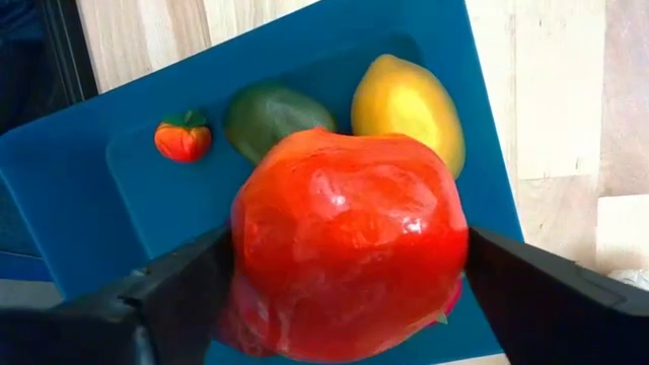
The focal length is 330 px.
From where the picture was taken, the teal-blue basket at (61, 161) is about 0.207 m away.
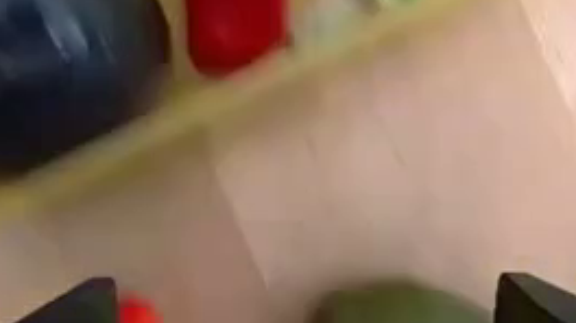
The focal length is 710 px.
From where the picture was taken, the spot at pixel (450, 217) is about 0.198 m away.
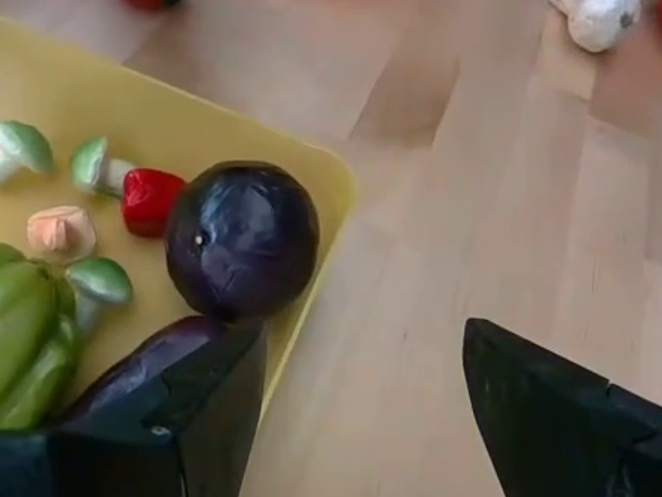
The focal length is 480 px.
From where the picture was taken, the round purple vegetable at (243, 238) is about 0.178 m away.
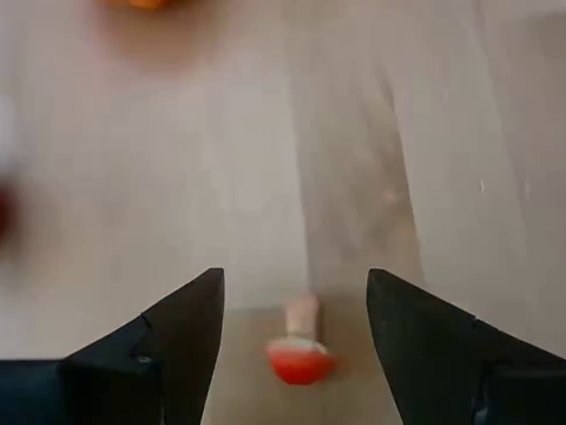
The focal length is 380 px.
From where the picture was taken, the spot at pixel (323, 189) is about 0.176 m away.
